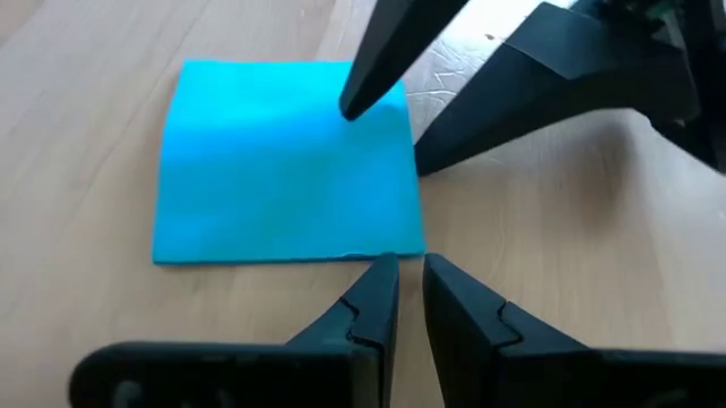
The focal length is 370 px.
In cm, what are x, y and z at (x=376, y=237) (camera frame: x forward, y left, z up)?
(12.1, -0.3, -1.0)

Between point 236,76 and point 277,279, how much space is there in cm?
8.1

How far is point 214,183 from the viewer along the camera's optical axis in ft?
0.40

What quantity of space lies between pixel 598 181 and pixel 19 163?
206mm

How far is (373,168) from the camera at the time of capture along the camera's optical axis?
0.13 m

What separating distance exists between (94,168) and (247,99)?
5.5 cm

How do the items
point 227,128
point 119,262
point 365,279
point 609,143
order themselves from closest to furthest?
point 365,279, point 119,262, point 227,128, point 609,143

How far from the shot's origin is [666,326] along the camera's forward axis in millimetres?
121

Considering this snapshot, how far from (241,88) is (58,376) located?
0.341 feet

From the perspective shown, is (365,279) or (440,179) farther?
(440,179)

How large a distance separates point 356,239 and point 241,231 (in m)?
0.04

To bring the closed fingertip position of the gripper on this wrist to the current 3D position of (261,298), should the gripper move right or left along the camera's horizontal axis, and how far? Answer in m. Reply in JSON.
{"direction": "left", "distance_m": 0.041}

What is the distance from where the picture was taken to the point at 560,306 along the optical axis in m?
0.12

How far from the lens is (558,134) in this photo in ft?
0.51

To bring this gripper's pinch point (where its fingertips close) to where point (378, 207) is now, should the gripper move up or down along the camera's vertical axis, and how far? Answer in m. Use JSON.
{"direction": "up", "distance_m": 0.019}

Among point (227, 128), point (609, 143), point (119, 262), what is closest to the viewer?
point (119, 262)

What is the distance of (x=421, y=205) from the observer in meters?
0.13

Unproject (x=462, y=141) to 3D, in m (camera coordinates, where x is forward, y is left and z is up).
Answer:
(0.116, -0.030, 0.021)

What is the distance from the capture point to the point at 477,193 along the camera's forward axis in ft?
0.45

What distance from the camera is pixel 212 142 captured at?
127mm

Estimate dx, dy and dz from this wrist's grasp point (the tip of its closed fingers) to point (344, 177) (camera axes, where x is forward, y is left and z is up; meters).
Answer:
(0.019, 0.018, 0.029)

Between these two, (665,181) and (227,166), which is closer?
(227,166)

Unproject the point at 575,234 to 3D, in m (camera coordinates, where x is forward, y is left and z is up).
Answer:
(0.135, -0.077, -0.010)

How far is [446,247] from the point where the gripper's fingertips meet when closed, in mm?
23

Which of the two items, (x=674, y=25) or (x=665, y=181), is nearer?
(x=674, y=25)

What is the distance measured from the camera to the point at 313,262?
0.383ft

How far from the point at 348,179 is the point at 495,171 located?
0.06m
